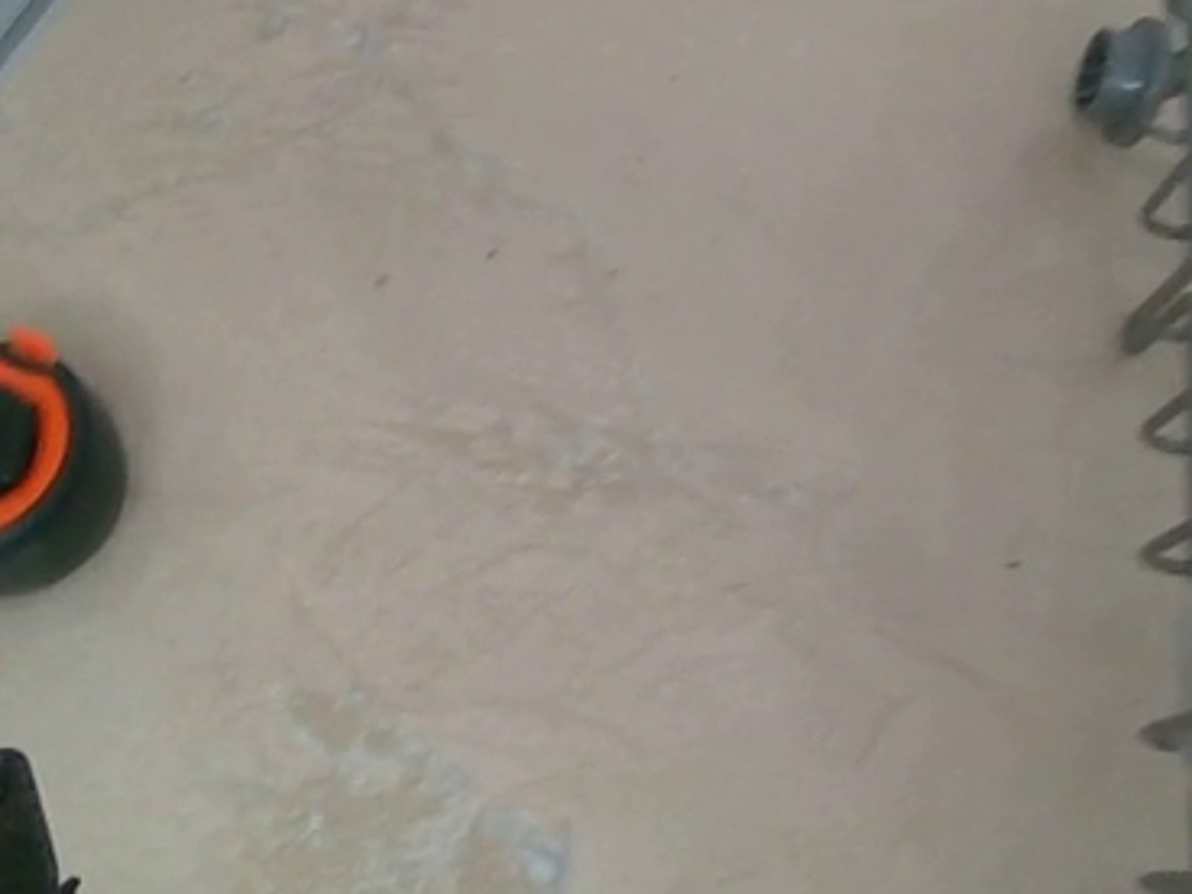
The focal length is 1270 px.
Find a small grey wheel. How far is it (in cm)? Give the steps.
Pixel: (1125, 76)
Endpoints: (1089, 119), (1165, 27)
Apparent span = √((1165 - 1089)² + (119 - 27)²) = 119 px
Physical span ≈ 3.1 cm
Distance from the camera = focal length × physical span / apparent span = 1270 × 3.1 / 119 = 33.1 cm
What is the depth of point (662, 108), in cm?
36.5
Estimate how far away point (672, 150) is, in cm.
35.9
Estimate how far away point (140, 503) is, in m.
0.303
